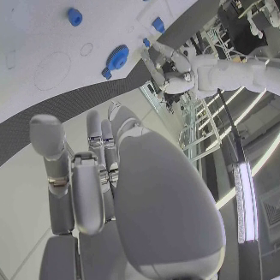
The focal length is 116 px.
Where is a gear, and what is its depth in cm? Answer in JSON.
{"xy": [116, 57], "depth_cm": 21.8}
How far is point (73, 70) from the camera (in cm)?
17.1
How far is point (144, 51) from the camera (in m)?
0.289
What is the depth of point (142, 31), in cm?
20.7
